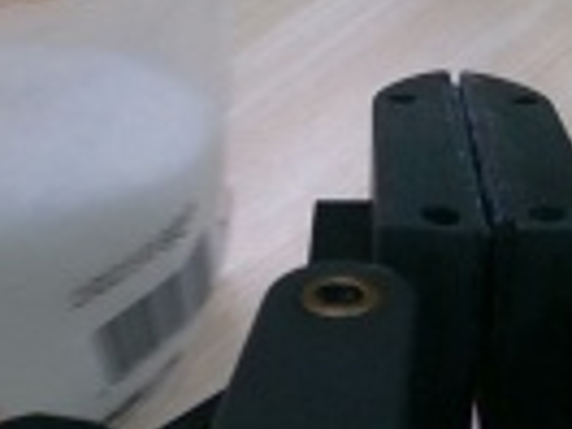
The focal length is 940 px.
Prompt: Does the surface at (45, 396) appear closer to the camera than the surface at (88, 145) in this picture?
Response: No

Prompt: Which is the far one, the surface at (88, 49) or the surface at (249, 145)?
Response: In terms of distance to the camera, between the surface at (88, 49) and the surface at (249, 145) the larger belongs to the surface at (249, 145).

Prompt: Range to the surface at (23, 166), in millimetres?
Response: From where the picture was taken, the surface at (23, 166) is about 118 mm away.

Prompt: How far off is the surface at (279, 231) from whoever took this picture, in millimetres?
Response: Along the camera's viewing axis, the surface at (279, 231) is 226 mm out.

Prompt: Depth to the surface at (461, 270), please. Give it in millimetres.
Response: The surface at (461, 270) appears at a camera distance of 83 mm.

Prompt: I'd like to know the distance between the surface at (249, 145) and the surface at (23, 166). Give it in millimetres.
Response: The direct distance between the surface at (249, 145) and the surface at (23, 166) works out to 123 mm.

